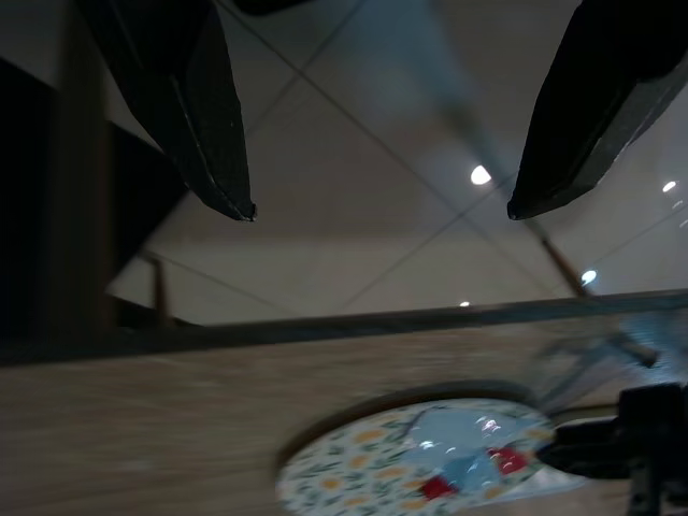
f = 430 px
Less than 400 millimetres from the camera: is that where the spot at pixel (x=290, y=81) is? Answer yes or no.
No

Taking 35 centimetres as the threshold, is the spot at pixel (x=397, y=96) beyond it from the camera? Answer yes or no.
Yes

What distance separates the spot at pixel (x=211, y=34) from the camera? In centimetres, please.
7.7 centimetres

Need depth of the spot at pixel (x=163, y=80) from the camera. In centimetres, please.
6.4 centimetres

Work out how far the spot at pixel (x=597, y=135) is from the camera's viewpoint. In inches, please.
2.9 inches

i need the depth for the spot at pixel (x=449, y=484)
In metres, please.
0.331 metres

